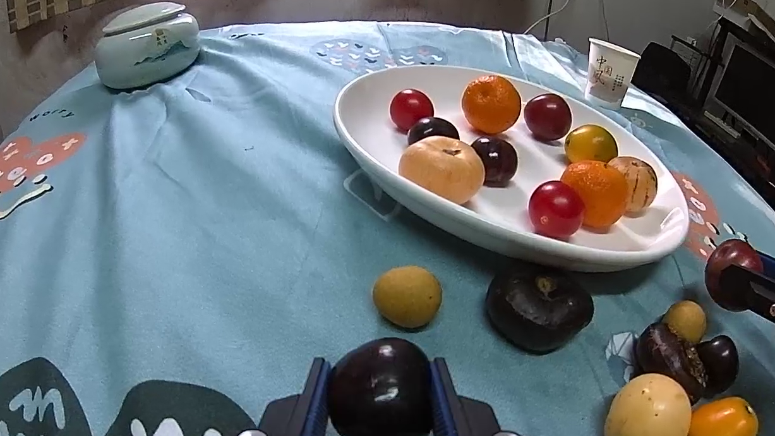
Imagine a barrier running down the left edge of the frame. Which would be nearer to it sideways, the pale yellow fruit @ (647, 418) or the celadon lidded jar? the celadon lidded jar
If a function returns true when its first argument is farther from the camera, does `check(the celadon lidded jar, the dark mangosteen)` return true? yes
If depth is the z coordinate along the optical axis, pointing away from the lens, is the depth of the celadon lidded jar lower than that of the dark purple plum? no
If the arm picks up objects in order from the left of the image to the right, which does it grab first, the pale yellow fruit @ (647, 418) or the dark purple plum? the dark purple plum
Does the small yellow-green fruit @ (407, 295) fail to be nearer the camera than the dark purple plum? yes
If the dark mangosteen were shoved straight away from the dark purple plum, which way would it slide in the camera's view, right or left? right
